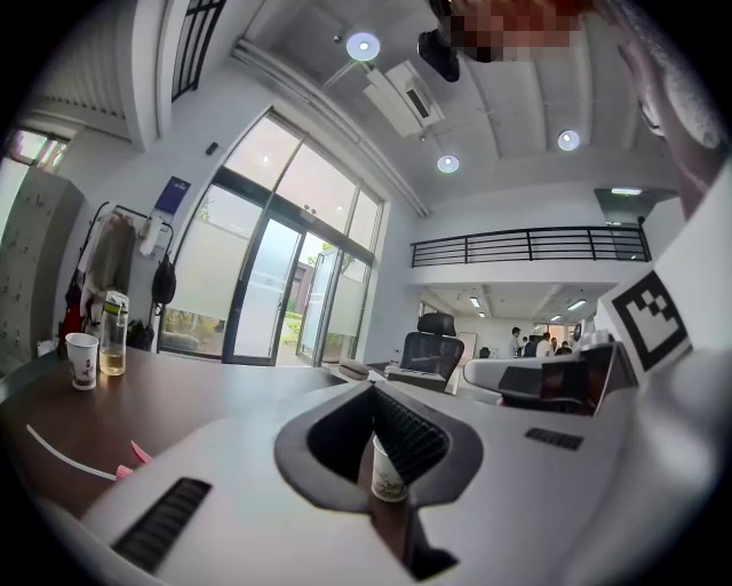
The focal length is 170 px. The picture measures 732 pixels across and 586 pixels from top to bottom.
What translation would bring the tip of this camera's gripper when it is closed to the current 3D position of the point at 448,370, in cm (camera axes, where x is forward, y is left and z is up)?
(100.6, -56.6, -49.4)

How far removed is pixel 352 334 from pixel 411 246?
3012 mm

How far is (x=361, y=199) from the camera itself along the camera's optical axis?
390.6 cm

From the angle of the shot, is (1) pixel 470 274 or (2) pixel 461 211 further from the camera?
(2) pixel 461 211

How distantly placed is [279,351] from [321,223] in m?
2.486

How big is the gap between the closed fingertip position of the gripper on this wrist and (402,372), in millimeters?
651

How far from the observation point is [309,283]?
3.318m

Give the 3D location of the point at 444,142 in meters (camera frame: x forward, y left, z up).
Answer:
(3.393, -1.950, 3.925)

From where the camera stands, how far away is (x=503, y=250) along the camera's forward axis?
327.5 centimetres

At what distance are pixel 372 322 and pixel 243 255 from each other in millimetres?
2742

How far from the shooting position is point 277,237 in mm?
2522

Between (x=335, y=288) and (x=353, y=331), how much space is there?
42.23 inches

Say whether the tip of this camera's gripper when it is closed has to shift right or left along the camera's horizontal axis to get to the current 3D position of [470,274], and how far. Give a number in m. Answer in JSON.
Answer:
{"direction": "right", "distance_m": 2.296}

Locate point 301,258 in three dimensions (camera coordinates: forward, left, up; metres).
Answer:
(2.996, 1.229, 0.659)

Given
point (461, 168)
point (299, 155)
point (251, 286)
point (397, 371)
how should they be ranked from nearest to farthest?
point (397, 371), point (251, 286), point (299, 155), point (461, 168)

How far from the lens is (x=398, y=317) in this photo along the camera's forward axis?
446.5 centimetres

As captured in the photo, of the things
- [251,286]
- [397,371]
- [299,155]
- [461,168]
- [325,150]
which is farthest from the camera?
[461,168]

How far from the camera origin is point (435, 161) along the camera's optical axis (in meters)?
3.884

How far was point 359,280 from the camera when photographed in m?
3.908

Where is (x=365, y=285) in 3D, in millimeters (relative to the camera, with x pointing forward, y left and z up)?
(3966, 77, 198)

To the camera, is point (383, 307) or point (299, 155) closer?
point (299, 155)

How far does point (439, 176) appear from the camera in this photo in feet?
13.962

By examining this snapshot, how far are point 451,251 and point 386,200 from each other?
217.5 cm

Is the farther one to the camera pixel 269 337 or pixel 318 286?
pixel 318 286

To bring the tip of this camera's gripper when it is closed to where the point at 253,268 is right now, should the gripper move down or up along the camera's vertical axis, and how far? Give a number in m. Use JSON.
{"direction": "up", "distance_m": 0.436}

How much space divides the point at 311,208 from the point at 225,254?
5.338 ft

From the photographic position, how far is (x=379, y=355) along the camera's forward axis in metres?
3.909
